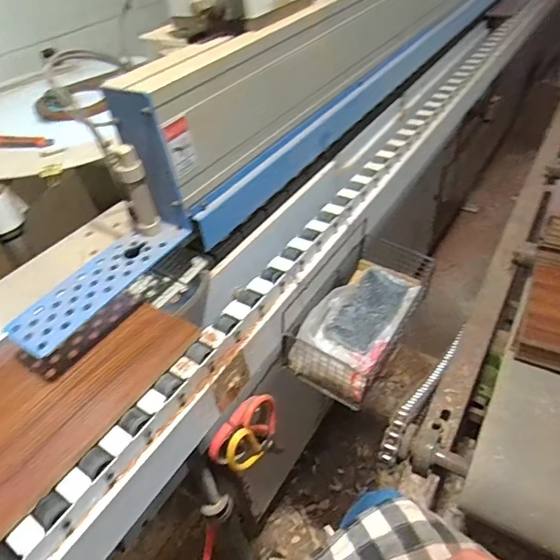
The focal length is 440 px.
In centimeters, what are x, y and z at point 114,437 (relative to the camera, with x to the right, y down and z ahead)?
(-16.4, 15.6, 43.1)

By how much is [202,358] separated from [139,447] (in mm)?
110

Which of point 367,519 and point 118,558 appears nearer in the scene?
point 367,519

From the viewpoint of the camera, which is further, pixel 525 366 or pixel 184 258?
pixel 525 366

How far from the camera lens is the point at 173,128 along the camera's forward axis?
49.3 cm

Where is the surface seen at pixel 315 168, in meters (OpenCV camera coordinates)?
(0.064, -0.201, 0.788)

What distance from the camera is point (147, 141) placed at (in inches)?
19.87

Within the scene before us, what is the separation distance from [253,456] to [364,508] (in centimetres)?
17.1

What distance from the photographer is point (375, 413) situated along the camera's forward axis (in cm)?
149.2

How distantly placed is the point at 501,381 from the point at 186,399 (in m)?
0.487

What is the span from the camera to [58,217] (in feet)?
3.414

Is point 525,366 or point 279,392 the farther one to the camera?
point 279,392

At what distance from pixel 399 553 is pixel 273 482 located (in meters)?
0.715

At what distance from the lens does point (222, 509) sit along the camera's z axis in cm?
64.6

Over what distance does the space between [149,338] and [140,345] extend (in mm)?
12

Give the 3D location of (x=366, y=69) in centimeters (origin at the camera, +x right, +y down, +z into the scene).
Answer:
(17.1, -41.5, 85.9)

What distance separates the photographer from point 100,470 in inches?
16.21

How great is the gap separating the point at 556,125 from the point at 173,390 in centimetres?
157.7

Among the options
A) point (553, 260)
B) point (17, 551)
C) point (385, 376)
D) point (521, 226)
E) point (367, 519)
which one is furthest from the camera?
point (385, 376)

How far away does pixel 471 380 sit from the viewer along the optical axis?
0.783 m

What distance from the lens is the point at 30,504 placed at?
0.388 metres

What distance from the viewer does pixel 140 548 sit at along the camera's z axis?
1183 mm

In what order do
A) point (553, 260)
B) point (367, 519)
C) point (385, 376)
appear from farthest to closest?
point (385, 376), point (553, 260), point (367, 519)
